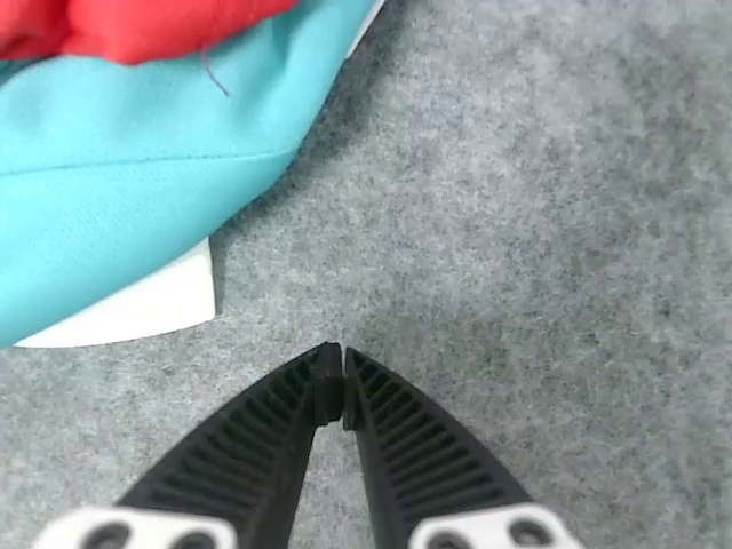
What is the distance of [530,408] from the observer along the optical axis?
133 mm

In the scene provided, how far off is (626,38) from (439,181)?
6.4 centimetres

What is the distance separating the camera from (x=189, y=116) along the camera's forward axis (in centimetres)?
10.5

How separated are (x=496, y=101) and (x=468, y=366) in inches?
2.85

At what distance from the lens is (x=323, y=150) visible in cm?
14.3

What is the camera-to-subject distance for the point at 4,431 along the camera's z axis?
0.463ft

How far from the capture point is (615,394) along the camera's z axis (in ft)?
0.433

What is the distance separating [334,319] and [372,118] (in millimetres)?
57

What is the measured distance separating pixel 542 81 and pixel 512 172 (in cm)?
2.6

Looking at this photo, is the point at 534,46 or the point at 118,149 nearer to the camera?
the point at 118,149

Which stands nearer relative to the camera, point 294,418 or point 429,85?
point 294,418

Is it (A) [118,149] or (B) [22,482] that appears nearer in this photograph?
(A) [118,149]

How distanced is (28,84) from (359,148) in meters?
0.076

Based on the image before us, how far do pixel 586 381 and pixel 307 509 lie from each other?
79 millimetres

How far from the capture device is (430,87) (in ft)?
0.469

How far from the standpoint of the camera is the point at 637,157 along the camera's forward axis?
0.451 ft

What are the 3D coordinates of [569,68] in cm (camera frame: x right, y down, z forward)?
(5.2, -5.6, 14.1)

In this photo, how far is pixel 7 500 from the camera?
0.139 metres

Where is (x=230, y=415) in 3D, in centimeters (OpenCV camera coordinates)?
(-2.8, 2.7, 9.8)

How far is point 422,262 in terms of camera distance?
138 mm

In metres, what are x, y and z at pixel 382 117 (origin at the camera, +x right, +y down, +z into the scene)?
(0.001, -0.044, 0.143)
